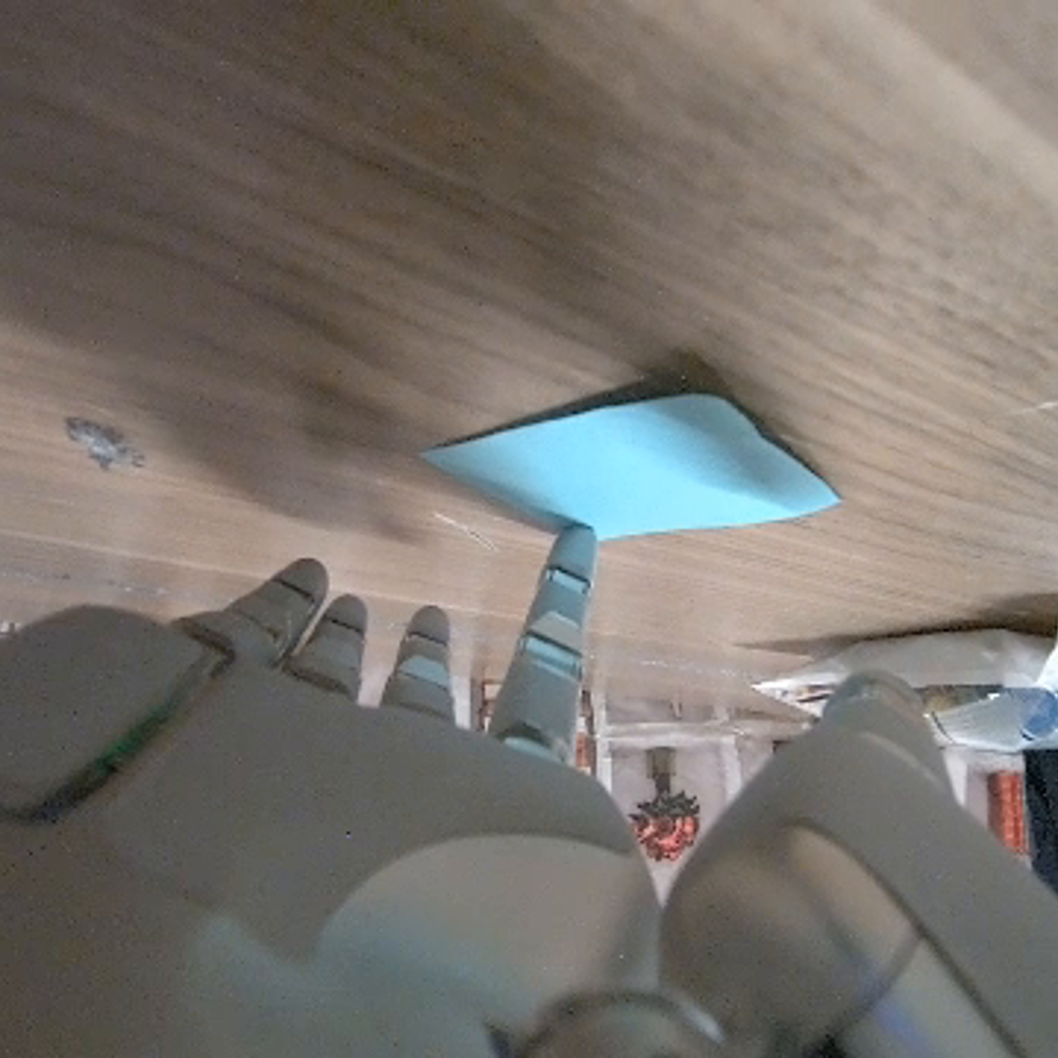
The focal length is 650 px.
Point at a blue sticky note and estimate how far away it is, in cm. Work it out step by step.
Location: (659, 465)
Endpoints: (468, 484), (787, 452)
Apparent size = sqrt((787 - 468)^2 + (484 - 452)^2) = 321 px
True size ≈ 7.5 cm
Distance from the camera = focal length * true size / apparent size = 650 * 7.5 / 321 = 15.2 cm
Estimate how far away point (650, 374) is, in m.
0.12
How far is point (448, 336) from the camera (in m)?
0.11
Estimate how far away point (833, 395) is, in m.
0.12
